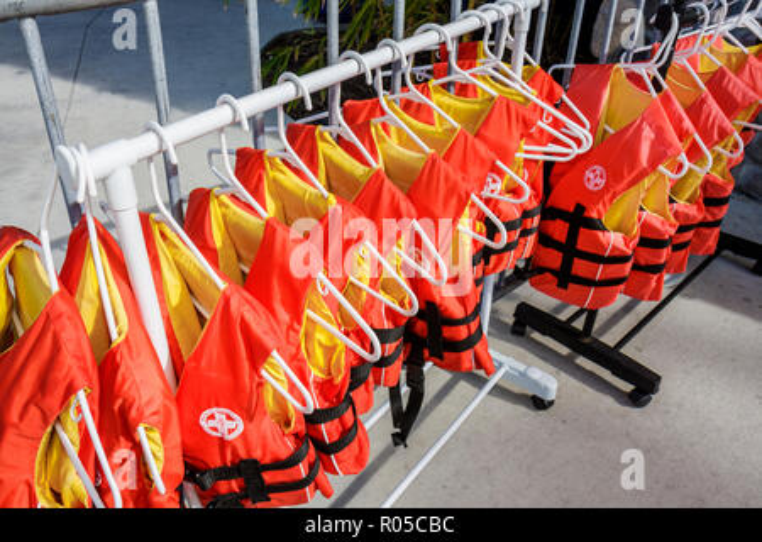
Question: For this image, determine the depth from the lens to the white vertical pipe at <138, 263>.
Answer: Around 3.7ft.

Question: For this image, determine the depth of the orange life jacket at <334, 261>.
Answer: Around 4.2ft.

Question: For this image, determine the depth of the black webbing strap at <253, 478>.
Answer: Around 4.2ft.

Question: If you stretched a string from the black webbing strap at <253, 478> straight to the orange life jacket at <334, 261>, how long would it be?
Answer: Around 1.1ft.

